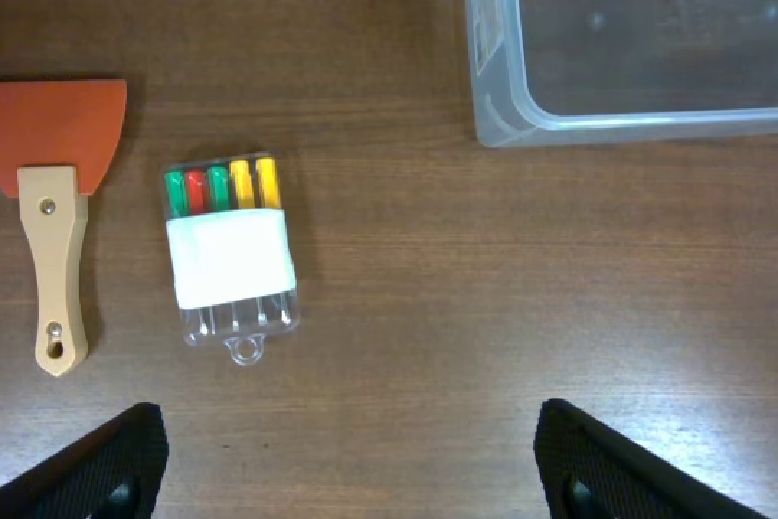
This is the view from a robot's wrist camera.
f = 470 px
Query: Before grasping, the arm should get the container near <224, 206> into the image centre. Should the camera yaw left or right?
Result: Left.
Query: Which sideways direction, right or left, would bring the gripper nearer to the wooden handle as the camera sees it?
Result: Left.
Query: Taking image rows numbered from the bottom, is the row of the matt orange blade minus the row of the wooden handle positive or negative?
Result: Positive.
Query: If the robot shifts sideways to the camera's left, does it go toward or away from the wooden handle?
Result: Toward.
